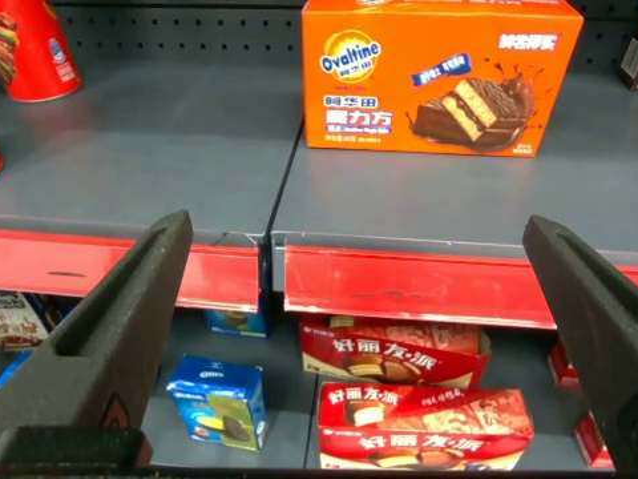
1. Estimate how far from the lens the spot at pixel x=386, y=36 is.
266 millimeters
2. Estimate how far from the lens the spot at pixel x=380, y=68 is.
280 millimeters
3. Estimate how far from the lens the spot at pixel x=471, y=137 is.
304 millimeters
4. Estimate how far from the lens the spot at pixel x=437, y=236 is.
251 millimeters
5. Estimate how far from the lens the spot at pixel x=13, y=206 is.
286 millimeters
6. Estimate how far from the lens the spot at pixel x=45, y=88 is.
408 millimeters
